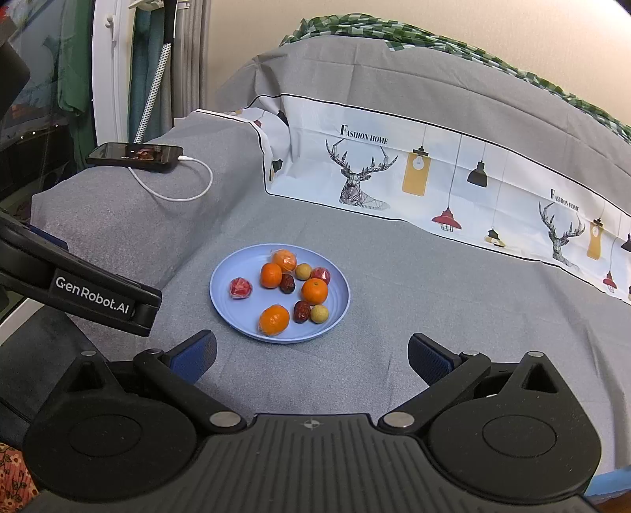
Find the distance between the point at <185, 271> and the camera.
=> About 43.6 centimetres
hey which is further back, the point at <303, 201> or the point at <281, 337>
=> The point at <303, 201>
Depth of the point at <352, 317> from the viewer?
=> About 41.3 centimetres
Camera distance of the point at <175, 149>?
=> About 41.3 centimetres
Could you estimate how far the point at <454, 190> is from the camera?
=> About 68.9 centimetres
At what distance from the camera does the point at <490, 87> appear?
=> About 57.3 centimetres
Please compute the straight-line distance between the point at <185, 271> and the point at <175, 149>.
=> About 19.8 centimetres
